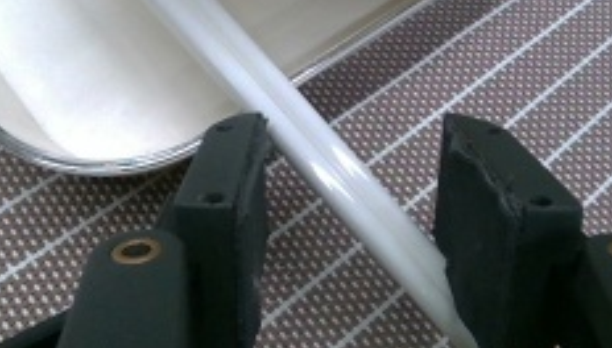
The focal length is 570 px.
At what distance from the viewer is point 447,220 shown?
0.293ft

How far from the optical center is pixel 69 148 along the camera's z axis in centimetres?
11.8

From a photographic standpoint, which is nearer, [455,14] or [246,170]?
[246,170]

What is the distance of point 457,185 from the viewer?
0.281 feet

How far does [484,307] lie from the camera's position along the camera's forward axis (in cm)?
7.8

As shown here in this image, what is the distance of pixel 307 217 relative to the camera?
0.398 feet

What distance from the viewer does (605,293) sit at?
0.209 feet

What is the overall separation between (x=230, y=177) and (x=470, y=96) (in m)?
0.082

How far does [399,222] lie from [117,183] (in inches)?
2.48

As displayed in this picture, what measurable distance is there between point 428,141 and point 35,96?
88 mm

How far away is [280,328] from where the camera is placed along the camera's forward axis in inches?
4.38

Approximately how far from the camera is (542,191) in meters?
0.072

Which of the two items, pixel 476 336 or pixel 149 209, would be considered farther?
pixel 149 209

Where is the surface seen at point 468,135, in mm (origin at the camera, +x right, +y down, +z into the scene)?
(25, -6, 88)

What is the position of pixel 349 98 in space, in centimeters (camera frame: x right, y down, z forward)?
(1.0, -1.8, 13.5)

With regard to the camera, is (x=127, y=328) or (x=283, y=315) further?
(x=283, y=315)

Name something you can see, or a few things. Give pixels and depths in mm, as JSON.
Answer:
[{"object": "tray", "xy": [25, 106], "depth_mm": 121}]
